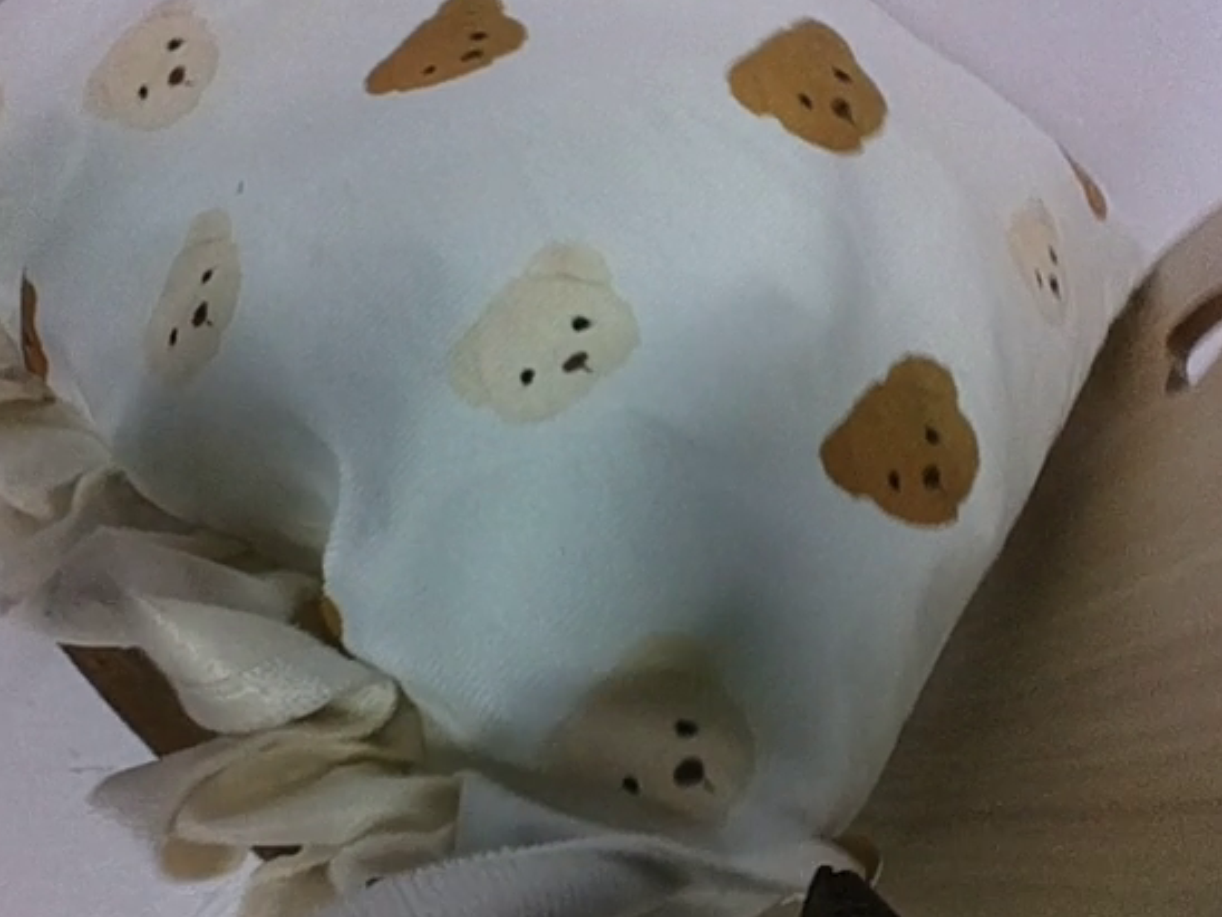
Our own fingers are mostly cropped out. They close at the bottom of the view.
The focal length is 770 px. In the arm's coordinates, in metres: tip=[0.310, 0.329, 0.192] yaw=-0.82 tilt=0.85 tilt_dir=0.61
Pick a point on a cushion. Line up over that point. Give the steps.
Cushion: pixel (583, 440)
Spot straight below the gripper: (600, 906)
Offset right in the picture ≈ -0.001 m
Offset up in the picture ≈ 0.081 m
Picture right, in the arm's axes = (cos(yaw), sin(yaw)) = (cos(-0.82), sin(-0.82)) = (0.682, -0.731)
Picture up, in the arm's axes = (-sin(yaw), cos(yaw)) = (0.731, 0.682)
Move = offset right × picture right + offset up × picture up = -0.001 × (0.682, -0.731) + 0.081 × (0.731, 0.682) = (0.059, 0.056) m
New position = tip + move = (0.310, 0.329) + (0.059, 0.056) = (0.369, 0.385) m
Distance to move = √(0.059² + 0.056²) = 0.081 m
Already lined up (within 0.02 m)? 0.081 ≥ 0.02, so no
